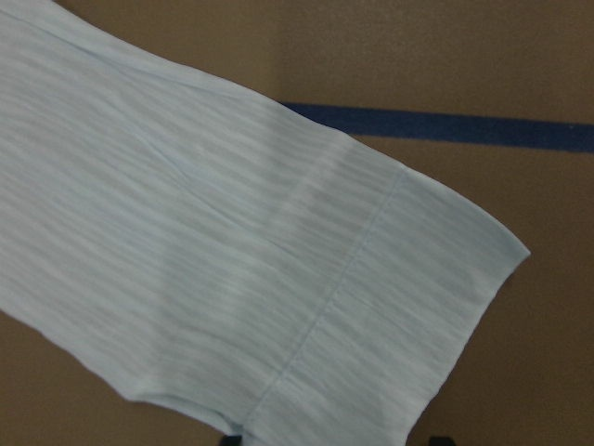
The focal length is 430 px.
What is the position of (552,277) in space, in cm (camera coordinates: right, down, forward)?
(8.9, 1.9, 14.9)

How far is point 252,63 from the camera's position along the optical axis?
0.162 meters

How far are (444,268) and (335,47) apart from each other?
89mm

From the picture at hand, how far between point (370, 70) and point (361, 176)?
0.039 meters

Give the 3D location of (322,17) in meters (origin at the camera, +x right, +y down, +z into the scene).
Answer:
(0.009, -0.076, 0.160)

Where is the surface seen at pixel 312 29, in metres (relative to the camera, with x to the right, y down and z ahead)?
(0.005, -0.072, 0.160)

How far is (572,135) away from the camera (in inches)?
5.89

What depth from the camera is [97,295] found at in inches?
6.52

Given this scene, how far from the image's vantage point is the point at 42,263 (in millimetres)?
169

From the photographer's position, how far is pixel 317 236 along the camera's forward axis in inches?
6.18

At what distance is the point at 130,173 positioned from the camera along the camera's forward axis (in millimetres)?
166

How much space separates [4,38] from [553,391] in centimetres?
24.8

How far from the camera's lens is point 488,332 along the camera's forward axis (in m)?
0.151

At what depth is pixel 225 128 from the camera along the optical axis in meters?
0.162

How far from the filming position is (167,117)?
16.4 cm

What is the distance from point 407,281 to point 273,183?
0.060 meters

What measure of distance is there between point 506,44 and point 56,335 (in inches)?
7.91

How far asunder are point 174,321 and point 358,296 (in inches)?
2.72
